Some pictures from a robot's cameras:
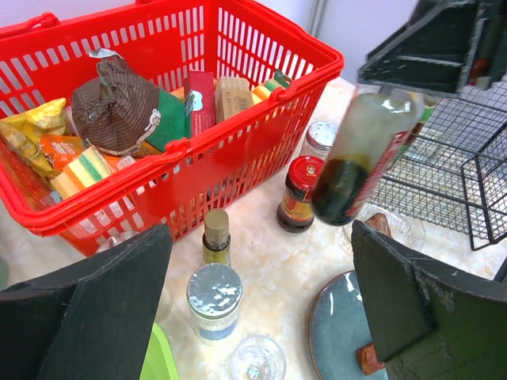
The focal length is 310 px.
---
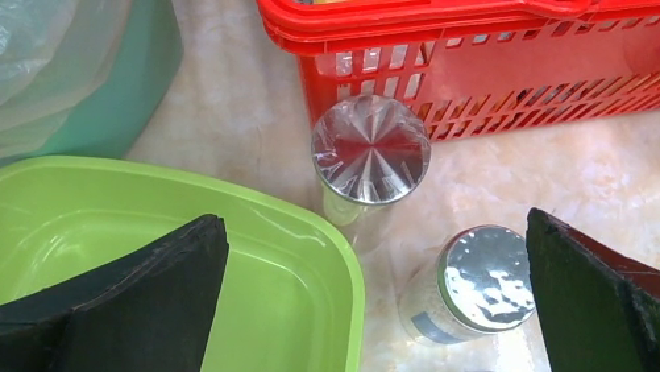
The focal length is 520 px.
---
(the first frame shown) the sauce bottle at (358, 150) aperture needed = 2.3 inches
